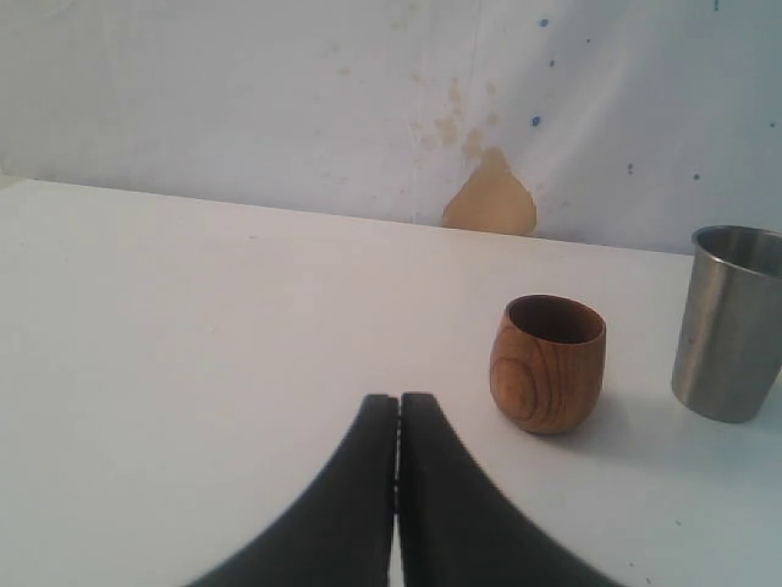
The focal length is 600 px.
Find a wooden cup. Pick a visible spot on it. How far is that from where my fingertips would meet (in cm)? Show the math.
Where the fingertips would meet: pixel (397, 426), depth ≈ 12.0 cm
Wooden cup: pixel (546, 366), depth ≈ 30.8 cm
Ahead = object depth − fingertip depth = 30.8 − 12.0 = 18.8 cm
Right of the fingertips ≈ 7.9 cm
Down from the fingertips ≈ 1.9 cm
Total distance = √(ahead² + right² + down²) = √(18.8² + 7.9² + 1.9²) = 20.5 cm
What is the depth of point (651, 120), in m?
0.542
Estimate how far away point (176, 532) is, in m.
0.270
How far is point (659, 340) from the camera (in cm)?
43.8
